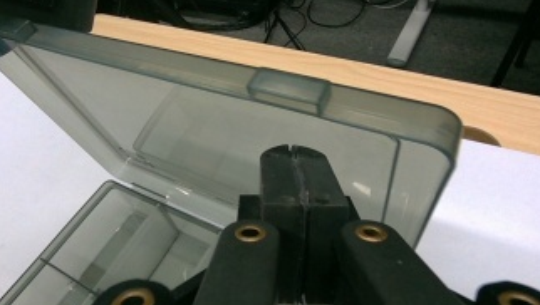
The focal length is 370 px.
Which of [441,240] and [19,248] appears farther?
[19,248]

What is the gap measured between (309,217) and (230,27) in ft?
5.258

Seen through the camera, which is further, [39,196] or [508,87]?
[508,87]

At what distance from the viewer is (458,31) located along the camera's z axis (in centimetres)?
142.2

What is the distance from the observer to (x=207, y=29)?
5.025ft

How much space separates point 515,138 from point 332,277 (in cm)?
30.7

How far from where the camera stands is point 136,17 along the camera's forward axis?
141.6cm

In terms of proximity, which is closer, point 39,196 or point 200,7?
point 39,196

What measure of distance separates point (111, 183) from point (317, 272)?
0.685 feet

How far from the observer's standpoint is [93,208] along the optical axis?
242 mm

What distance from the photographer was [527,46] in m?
0.950

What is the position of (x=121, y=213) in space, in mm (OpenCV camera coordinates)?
(-109, 45, 263)

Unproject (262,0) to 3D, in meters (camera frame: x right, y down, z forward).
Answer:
(-0.033, -0.644, 1.544)

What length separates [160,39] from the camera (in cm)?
48.1

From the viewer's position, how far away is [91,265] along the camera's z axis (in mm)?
249

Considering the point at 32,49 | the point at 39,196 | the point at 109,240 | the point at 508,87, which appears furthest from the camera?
the point at 508,87

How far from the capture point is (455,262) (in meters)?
0.229

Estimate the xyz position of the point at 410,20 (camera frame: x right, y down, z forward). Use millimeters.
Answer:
(552, -520, 1452)

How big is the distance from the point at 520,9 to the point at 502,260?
1.625m

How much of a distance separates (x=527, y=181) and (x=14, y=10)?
31.1 centimetres

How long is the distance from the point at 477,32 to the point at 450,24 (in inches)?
4.12

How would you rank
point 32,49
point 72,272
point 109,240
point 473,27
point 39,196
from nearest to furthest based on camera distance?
point 32,49
point 72,272
point 109,240
point 39,196
point 473,27

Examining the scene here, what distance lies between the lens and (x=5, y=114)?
38.0 centimetres
